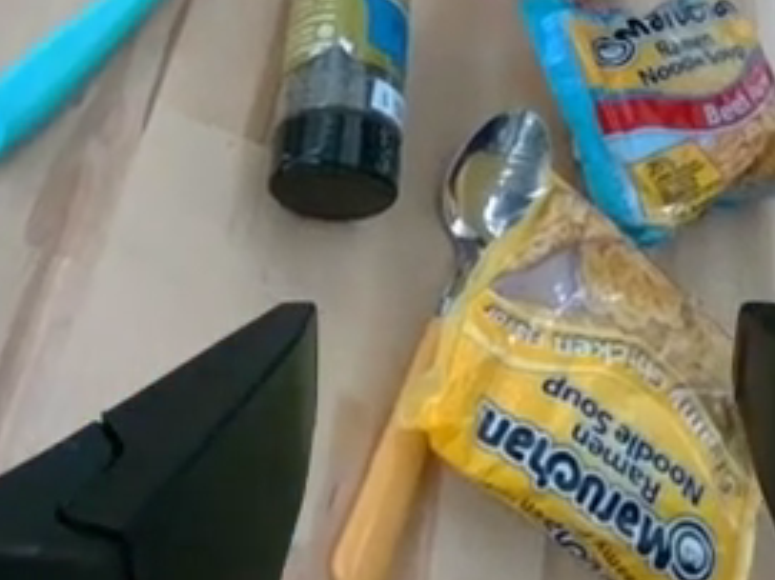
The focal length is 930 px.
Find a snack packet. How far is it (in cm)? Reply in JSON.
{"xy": [573, 395], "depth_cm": 31.6}
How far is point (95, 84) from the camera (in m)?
0.313
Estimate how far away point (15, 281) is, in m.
0.275
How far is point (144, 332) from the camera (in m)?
0.288
